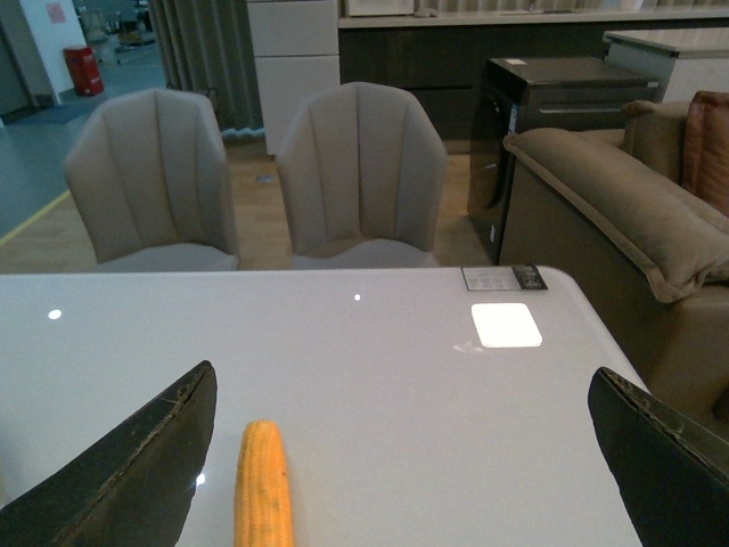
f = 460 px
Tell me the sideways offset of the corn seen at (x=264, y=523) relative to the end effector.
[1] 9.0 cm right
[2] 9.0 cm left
[2]

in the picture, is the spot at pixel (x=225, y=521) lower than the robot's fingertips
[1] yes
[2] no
[1]

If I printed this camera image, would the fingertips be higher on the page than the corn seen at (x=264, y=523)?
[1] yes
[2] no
[1]

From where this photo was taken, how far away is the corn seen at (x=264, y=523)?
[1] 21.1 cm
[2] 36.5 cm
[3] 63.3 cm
[2]

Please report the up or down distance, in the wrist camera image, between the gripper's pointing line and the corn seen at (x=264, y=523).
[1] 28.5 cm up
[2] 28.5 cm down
[2]

